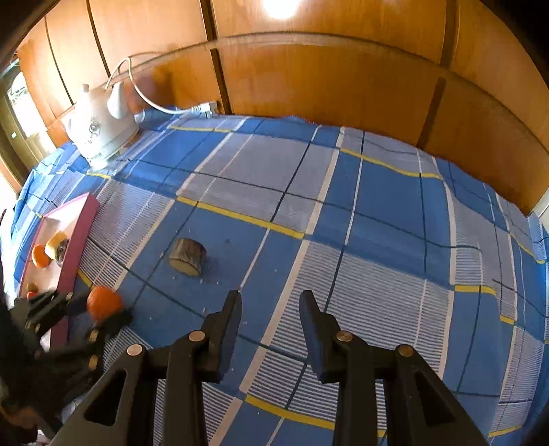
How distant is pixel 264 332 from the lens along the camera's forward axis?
163 millimetres

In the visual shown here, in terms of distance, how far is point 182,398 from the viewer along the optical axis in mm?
45

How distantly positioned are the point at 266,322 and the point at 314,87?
354 millimetres

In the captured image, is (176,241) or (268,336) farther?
(176,241)

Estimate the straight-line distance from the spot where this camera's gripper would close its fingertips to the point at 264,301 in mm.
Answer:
52

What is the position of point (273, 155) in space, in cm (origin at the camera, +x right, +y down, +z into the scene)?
(0.5, -11.6, 27.5)

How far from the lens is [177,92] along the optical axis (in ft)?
1.19

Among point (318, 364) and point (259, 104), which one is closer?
point (318, 364)

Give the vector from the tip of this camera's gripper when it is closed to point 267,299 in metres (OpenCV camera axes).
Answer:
(-0.003, 0.015, 0.049)

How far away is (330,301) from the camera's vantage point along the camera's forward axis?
0.564 feet

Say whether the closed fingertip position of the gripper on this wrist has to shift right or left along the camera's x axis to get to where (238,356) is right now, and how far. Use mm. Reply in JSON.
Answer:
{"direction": "left", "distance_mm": 26}

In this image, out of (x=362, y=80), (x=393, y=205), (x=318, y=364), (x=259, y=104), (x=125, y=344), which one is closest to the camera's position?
(x=318, y=364)

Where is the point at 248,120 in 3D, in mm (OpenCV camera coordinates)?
(-39, -216, 337)

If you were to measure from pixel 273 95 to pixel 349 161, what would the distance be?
0.649ft

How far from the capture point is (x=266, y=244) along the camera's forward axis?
206 mm

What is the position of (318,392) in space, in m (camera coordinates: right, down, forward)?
(0.039, 0.121, 0.131)

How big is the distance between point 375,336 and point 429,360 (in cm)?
6.8

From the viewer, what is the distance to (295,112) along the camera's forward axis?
0.34 metres

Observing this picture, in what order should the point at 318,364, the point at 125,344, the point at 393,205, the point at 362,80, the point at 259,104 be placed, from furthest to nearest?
the point at 259,104, the point at 362,80, the point at 393,205, the point at 125,344, the point at 318,364

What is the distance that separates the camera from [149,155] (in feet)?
1.01

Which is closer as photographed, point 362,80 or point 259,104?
point 362,80

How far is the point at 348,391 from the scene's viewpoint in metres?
0.05

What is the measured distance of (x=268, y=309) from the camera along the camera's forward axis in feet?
0.57

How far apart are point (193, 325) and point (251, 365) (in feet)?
0.20

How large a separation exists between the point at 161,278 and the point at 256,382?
13.6 cm

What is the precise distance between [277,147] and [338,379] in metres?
0.29

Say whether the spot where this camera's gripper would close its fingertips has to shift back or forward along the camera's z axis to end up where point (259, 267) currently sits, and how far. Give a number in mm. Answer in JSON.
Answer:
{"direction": "forward", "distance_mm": 65}
